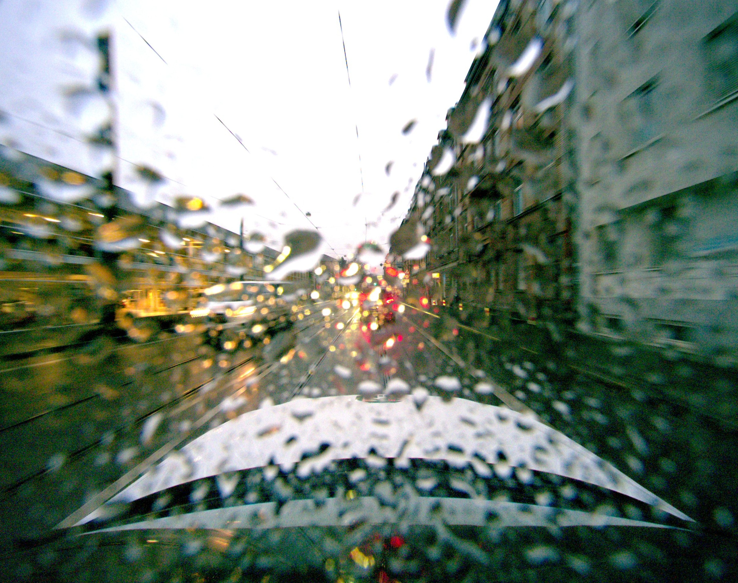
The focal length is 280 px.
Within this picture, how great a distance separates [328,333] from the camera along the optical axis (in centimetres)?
1033

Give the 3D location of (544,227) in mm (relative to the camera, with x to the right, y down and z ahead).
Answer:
(6894, -2510, 11161)

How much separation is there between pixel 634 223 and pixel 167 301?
2251cm

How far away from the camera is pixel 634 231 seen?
7281 millimetres

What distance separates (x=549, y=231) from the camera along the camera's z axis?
10864 mm

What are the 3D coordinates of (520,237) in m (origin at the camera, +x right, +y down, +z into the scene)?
(6.90, -2.44, 13.06)

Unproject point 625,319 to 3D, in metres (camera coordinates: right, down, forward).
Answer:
(6.91, 0.81, 7.61)

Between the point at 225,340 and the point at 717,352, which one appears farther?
the point at 225,340

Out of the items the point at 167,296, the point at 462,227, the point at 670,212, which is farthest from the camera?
the point at 462,227

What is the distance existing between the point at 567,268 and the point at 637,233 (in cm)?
254

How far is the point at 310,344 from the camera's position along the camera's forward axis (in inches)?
315

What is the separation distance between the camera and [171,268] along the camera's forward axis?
17.9 metres

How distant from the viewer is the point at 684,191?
5829 millimetres

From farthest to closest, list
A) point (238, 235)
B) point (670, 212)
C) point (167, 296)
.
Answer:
1. point (238, 235)
2. point (167, 296)
3. point (670, 212)

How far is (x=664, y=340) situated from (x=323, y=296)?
1732 inches

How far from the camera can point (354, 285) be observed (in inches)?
526

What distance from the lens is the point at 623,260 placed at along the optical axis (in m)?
7.62

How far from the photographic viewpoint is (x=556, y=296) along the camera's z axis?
1097cm

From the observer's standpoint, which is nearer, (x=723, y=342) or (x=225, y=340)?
(x=723, y=342)

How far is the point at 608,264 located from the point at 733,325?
3303 mm

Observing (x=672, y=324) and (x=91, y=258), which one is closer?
(x=672, y=324)

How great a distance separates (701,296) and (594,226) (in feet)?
11.5

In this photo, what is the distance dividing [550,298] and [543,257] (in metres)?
1.77
